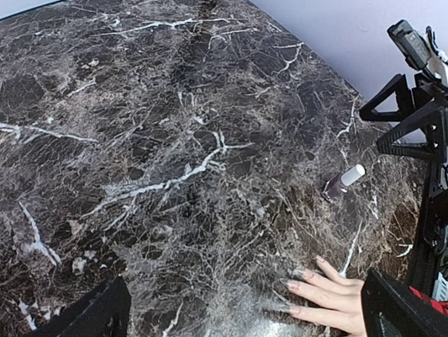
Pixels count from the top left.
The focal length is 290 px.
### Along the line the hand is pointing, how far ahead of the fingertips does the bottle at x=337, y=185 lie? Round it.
10 inches

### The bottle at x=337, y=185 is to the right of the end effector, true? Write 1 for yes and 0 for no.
1

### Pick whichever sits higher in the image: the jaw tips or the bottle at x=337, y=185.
the bottle at x=337, y=185

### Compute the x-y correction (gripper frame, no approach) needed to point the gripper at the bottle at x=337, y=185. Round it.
right by 5 inches and down by 4 inches

